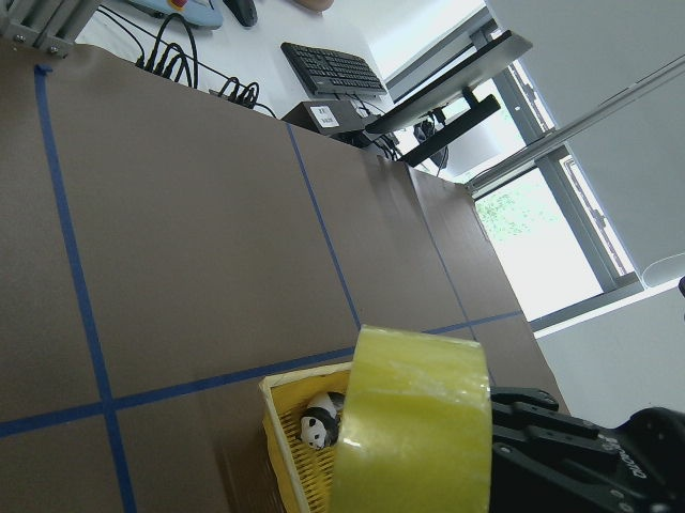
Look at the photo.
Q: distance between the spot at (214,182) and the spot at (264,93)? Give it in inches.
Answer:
18.5
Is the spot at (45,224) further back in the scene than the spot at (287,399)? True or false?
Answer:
false
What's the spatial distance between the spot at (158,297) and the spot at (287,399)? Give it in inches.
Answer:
6.6
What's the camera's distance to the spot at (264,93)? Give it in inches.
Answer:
40.6
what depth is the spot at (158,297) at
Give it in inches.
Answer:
19.5
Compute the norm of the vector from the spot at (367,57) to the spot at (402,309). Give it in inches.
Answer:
42.8
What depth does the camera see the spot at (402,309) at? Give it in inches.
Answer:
34.2
